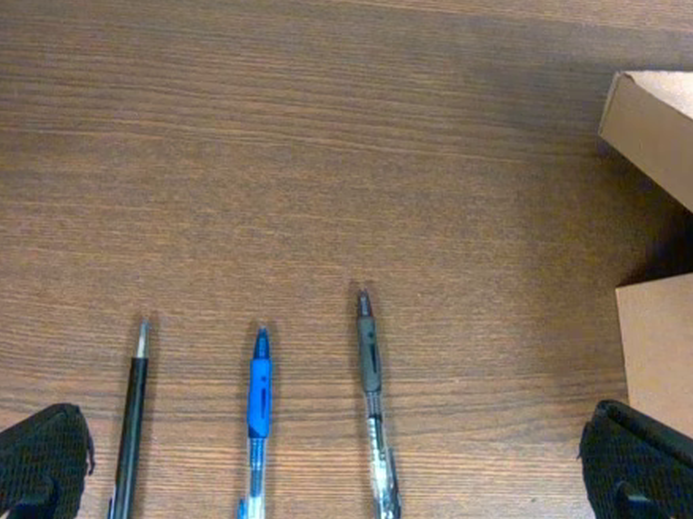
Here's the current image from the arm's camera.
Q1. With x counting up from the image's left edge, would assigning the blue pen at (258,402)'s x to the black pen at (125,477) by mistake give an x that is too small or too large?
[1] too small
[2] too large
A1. 2

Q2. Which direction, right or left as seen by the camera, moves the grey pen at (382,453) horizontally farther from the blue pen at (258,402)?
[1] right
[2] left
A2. 1

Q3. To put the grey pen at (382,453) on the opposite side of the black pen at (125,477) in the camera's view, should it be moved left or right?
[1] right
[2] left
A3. 2

